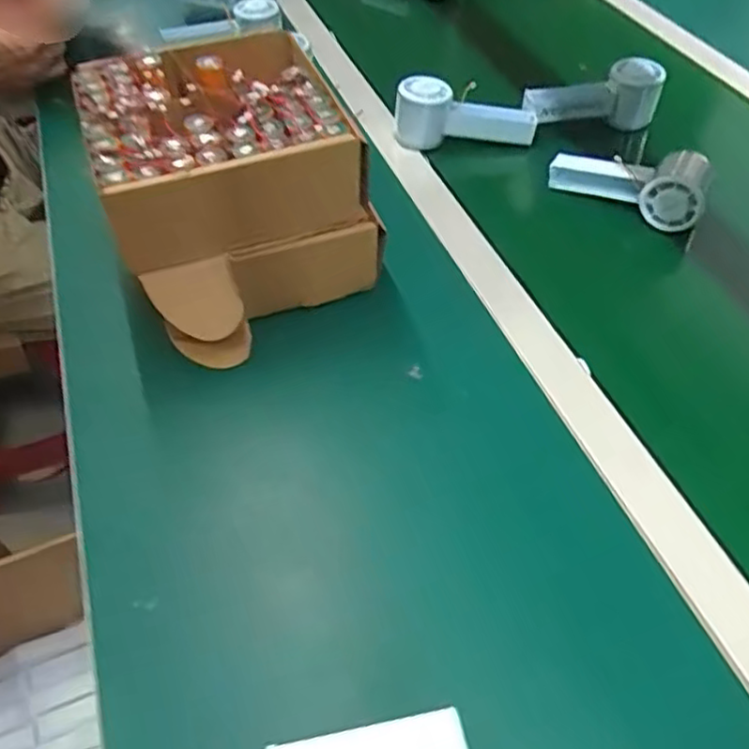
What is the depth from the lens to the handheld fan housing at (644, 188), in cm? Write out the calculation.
Opposite edges: (548, 185), (709, 185)
True span across the view: about 16.2 cm
Span in the image = 709 - 548 = 161 px
Focal length: about 690 px
Depth = focal length * true span / span in the image = 690 * 16.2 / 161 = 69.4 cm
